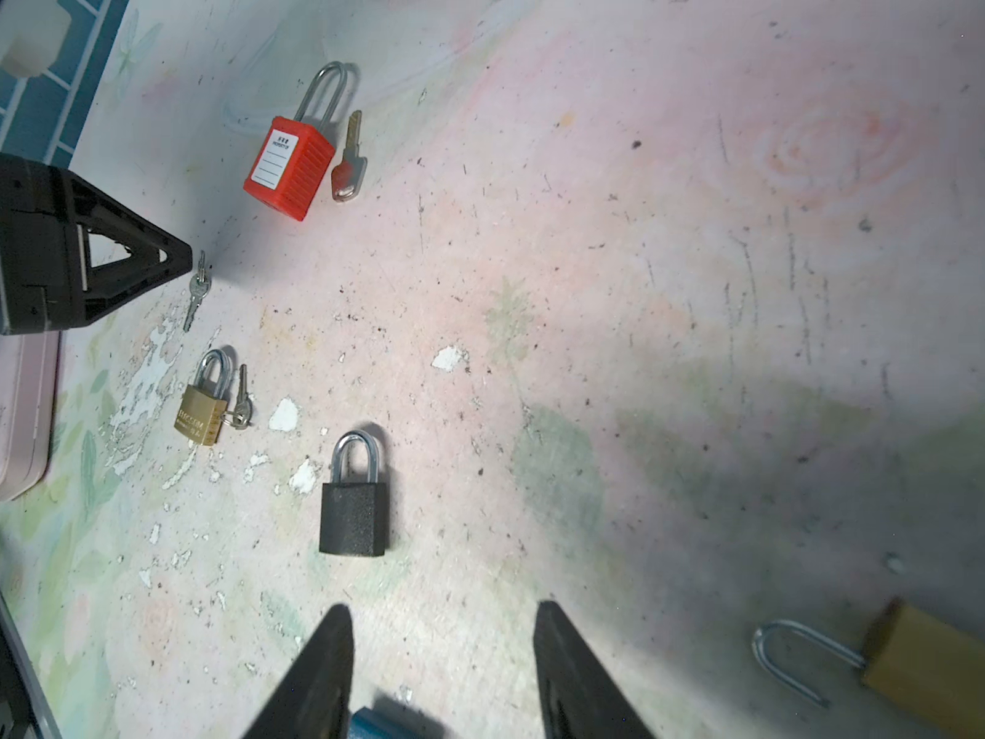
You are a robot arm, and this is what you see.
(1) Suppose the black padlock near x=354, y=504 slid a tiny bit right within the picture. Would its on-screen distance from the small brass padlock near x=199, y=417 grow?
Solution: yes
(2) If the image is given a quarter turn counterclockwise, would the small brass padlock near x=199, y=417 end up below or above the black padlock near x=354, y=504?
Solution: below
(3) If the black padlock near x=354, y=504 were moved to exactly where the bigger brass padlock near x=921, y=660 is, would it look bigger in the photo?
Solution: yes
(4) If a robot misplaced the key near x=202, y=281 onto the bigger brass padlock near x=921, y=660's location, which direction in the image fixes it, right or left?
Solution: left
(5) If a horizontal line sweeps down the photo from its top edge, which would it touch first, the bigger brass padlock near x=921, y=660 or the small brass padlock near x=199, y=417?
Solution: the small brass padlock
